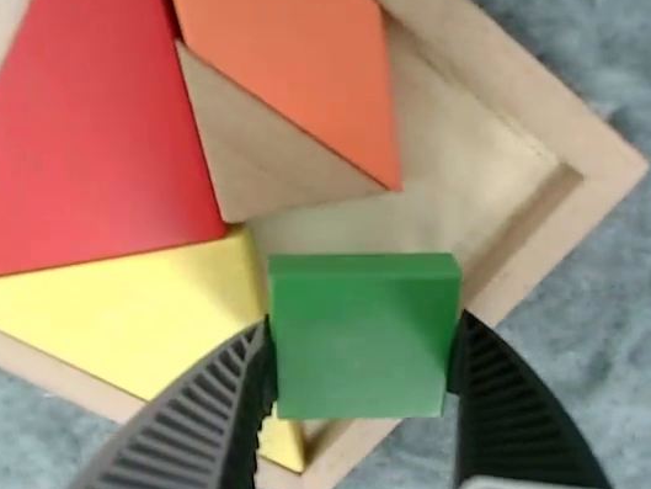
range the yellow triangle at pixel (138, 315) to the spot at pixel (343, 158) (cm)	6.0
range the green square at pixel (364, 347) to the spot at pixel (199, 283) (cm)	4.0
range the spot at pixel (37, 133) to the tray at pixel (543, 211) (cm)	10.5
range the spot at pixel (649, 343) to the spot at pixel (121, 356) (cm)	13.4
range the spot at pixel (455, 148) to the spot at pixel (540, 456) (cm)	6.4
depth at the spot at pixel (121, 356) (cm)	13.3
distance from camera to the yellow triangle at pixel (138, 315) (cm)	12.8
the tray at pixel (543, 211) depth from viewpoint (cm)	12.1
